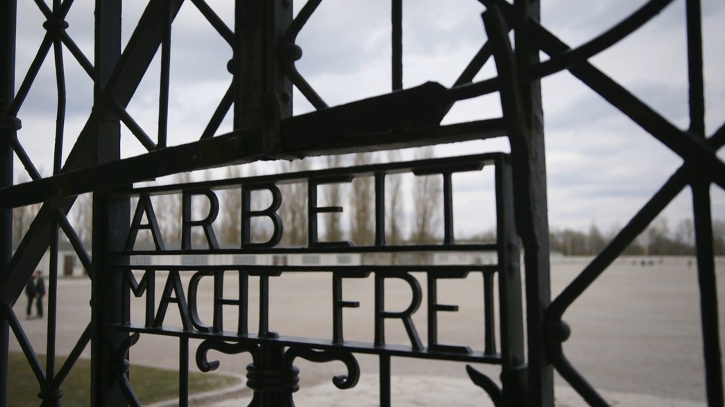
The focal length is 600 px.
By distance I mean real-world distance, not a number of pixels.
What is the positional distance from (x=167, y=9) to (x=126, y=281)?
3.39 feet

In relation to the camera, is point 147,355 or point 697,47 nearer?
point 697,47

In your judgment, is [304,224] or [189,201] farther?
[304,224]

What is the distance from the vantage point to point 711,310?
1140mm

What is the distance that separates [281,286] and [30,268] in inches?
973

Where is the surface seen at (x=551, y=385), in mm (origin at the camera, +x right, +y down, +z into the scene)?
(420, 405, 1343)

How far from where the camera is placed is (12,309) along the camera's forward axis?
110 inches

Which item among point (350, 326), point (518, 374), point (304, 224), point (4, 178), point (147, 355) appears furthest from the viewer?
point (304, 224)

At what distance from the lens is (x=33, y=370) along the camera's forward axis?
2.55m

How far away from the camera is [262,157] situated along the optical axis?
6.03 feet

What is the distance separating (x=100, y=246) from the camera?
90.8 inches

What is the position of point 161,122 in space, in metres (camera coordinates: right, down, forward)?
(-0.73, -0.30, 2.21)

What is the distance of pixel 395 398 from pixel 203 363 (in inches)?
202

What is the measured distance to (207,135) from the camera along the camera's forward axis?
204 centimetres

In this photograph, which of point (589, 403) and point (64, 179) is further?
point (64, 179)

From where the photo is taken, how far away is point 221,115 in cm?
206

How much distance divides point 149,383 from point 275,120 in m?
6.11

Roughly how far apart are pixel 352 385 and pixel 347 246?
1.25ft

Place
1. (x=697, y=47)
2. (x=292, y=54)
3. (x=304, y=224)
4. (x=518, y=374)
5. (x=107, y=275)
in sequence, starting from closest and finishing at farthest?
(x=697, y=47), (x=518, y=374), (x=292, y=54), (x=107, y=275), (x=304, y=224)

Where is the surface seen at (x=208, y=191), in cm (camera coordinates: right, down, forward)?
(-52, -4, 204)

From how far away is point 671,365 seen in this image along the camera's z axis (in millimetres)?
8648

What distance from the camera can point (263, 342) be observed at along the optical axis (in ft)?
6.10

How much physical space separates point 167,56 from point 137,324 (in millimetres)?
1027
